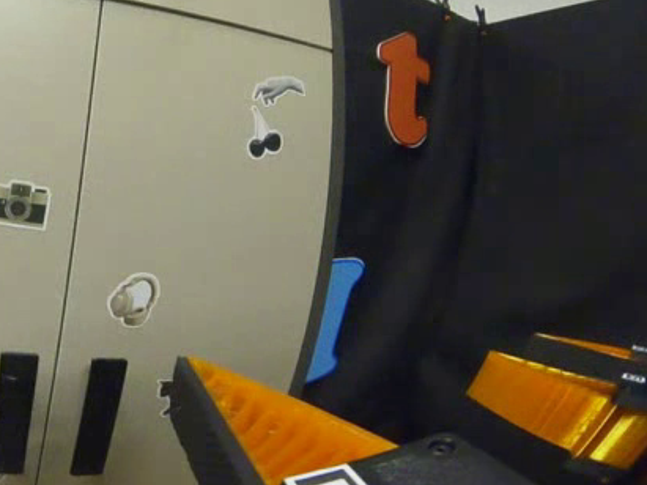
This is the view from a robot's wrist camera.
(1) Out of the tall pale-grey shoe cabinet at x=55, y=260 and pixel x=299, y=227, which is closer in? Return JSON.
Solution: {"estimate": "tall pale-grey shoe cabinet at x=55, y=260"}
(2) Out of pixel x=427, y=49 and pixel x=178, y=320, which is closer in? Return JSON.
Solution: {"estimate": "pixel x=178, y=320"}
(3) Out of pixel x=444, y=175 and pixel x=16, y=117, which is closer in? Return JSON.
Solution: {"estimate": "pixel x=16, y=117"}
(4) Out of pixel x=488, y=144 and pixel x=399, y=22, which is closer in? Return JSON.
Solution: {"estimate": "pixel x=399, y=22"}
